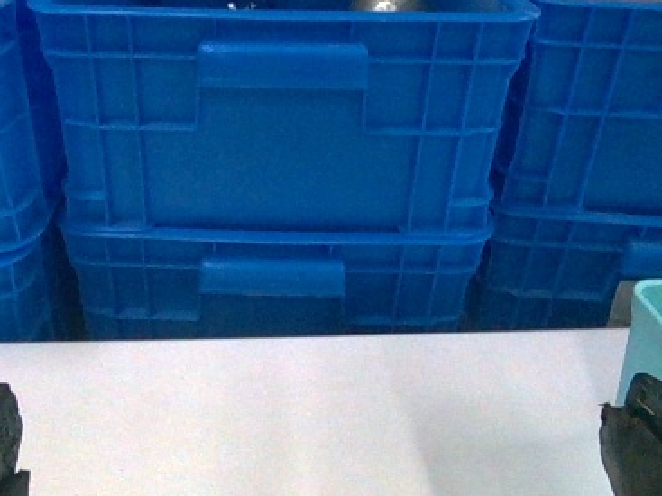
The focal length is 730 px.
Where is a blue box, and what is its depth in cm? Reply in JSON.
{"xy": [316, 116], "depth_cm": 47.3}
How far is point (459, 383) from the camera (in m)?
0.467
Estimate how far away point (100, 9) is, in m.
0.442
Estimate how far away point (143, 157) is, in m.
0.494
